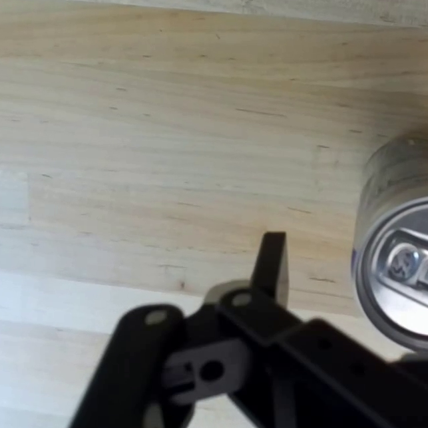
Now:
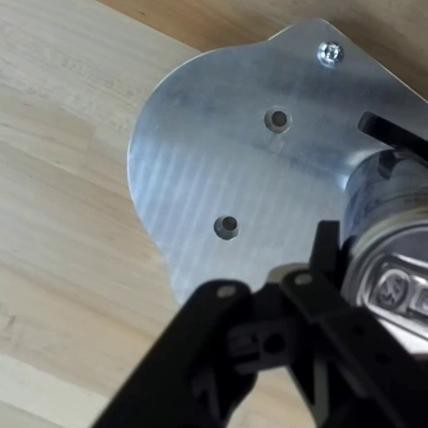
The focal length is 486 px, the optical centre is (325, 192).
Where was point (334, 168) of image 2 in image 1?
out of view
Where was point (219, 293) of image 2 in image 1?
on the gripper
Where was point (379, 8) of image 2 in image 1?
out of view
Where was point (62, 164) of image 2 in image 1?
out of view
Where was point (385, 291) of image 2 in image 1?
moved
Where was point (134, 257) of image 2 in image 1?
out of view
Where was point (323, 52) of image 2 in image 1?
out of view
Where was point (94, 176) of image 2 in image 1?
out of view
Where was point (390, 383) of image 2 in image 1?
on the gripper
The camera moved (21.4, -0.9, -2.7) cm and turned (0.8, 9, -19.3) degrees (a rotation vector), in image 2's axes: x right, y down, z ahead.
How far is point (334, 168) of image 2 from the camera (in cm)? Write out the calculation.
In image 1: out of view, so can't triangulate
Depth: about 27.9 cm
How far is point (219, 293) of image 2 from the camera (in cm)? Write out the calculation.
In image 1: it moves with the camera, so can't triangulate
Depth: about 11.5 cm
